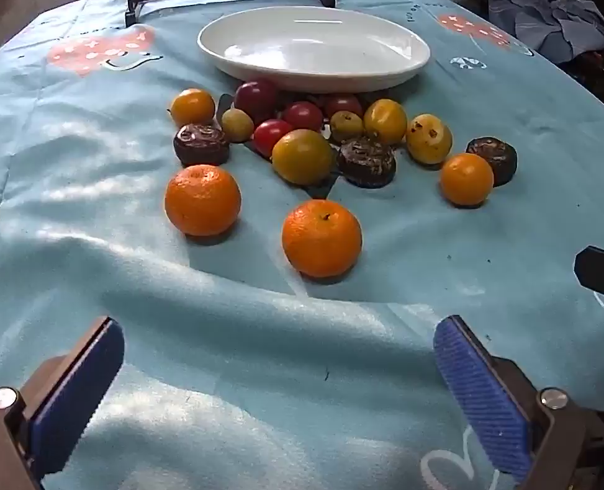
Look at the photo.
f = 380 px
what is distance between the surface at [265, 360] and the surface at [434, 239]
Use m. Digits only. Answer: 0.133
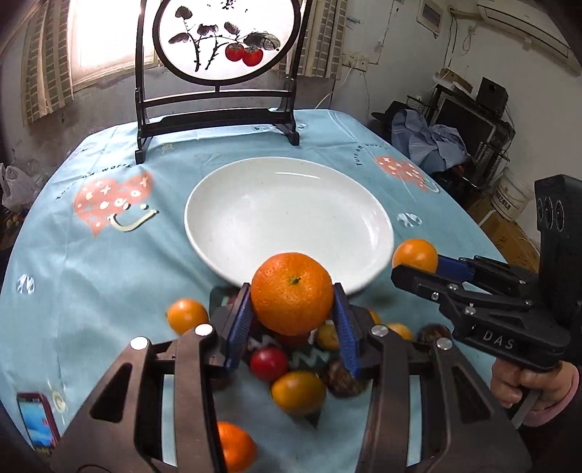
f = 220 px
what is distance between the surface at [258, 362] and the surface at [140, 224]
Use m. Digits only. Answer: 0.227
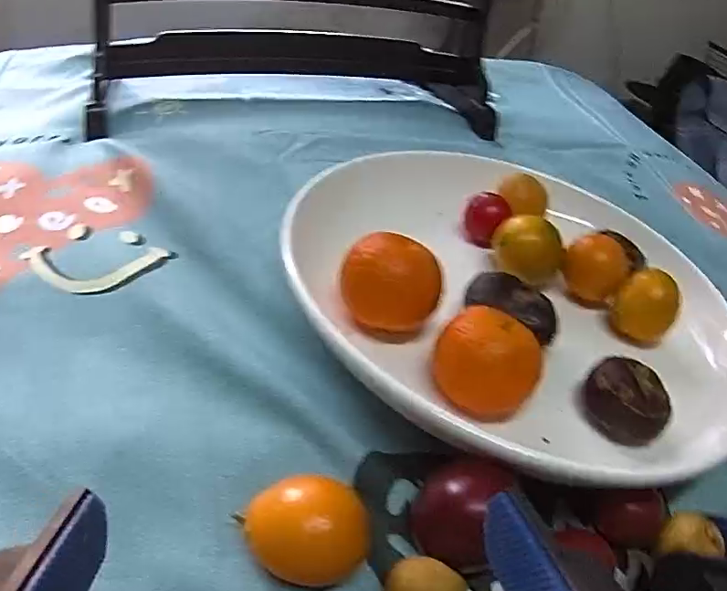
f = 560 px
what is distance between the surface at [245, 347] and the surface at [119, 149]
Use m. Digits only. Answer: 0.201
